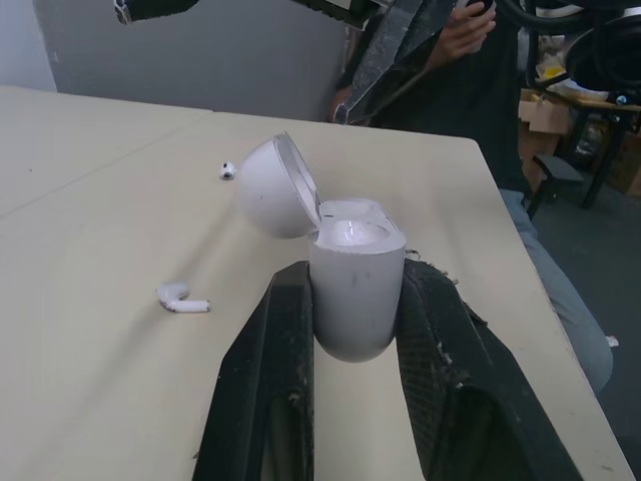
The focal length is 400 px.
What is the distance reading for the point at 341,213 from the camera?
3.34 inches

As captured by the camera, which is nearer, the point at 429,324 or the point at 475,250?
the point at 429,324

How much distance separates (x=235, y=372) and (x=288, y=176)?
0.125 feet

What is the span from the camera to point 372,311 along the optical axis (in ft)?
0.258

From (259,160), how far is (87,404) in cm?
14.4

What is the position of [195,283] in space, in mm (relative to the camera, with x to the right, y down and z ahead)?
(-76, 24, 235)

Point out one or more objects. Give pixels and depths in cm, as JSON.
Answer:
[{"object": "person", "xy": [482, 39], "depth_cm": 73.9}]

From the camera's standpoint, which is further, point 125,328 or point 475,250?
point 475,250

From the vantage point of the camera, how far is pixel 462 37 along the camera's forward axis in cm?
73.4

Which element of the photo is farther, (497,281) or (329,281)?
(497,281)

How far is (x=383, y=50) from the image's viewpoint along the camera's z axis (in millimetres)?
113

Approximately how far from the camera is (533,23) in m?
0.190

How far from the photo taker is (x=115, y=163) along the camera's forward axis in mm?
394

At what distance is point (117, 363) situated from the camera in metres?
0.180

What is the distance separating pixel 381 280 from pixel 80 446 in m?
0.142

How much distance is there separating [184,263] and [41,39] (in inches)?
29.44

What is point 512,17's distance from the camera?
19.0cm

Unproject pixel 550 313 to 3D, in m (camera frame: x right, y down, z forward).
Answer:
(0.140, 0.043, 0.238)
